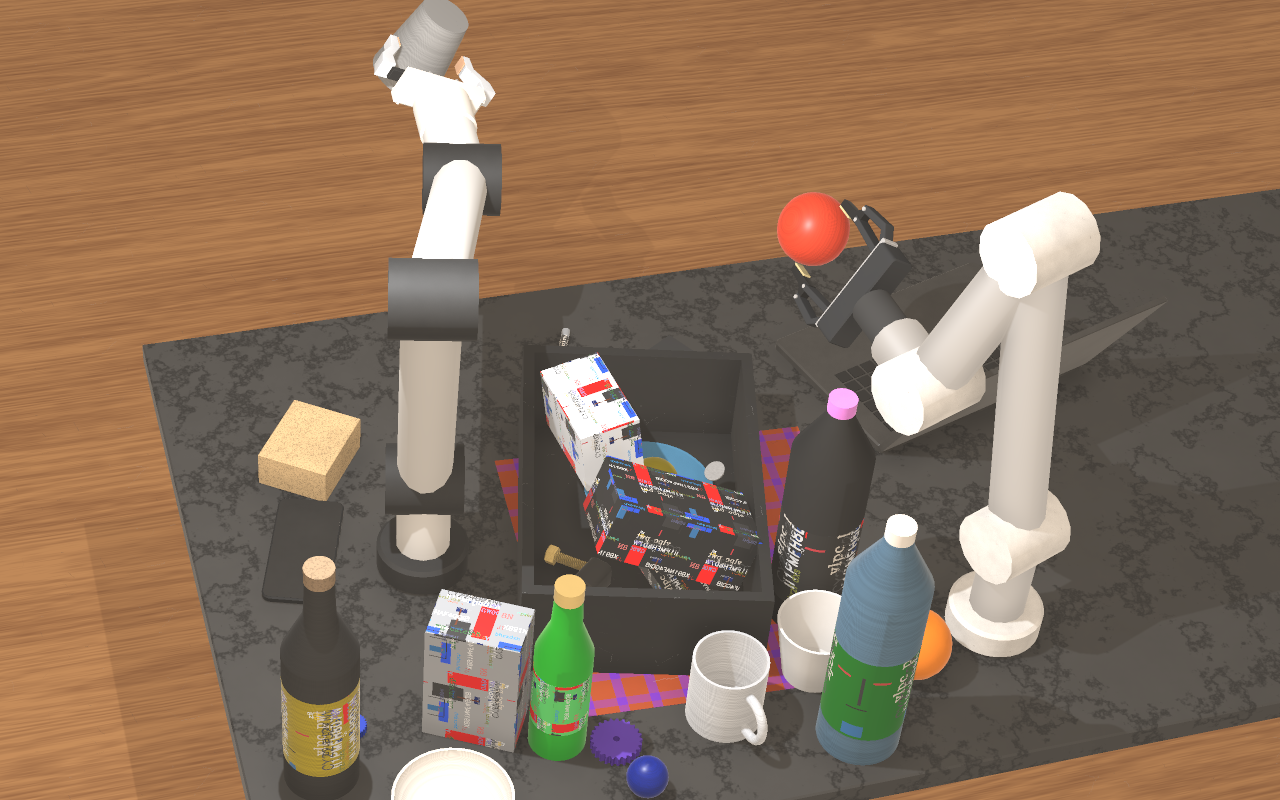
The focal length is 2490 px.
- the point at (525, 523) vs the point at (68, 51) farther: point at (68, 51)
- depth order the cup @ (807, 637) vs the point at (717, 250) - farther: point at (717, 250)
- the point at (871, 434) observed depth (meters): 2.91
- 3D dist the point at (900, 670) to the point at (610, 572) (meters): 0.38
